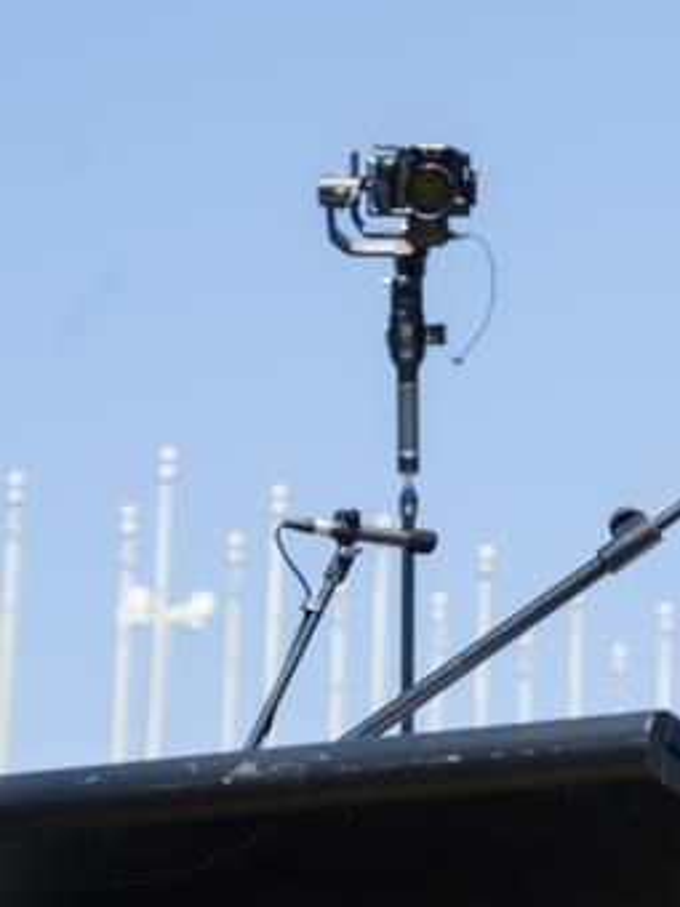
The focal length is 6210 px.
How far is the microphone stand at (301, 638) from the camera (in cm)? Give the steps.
Edges: (297, 518), (264, 747)
Real span: about 35.3 cm
Apparent span = sqrt((297 - 264)^2 + (747 - 518)^2) = 231 px
Depth = focal length * real span / apparent span = 6210 * 35.3 / 231 = 949.0 cm
